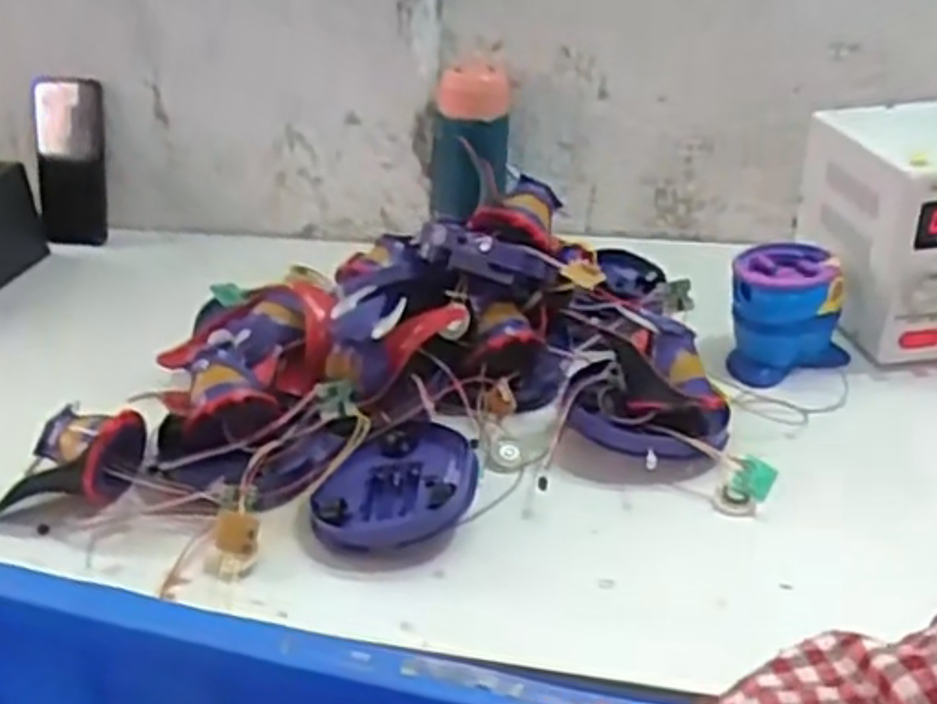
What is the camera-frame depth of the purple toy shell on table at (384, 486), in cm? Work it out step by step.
Edges: (310, 522), (478, 459)
Physical span parallel to the image plane ≈ 11.3 cm
Apparent span = √((478 − 310)² + (522 − 459)²) = 179 px
Focal length ≈ 1050 px
Depth = focal length × physical span / apparent span = 1050 × 11.3 / 179 = 66.3 cm
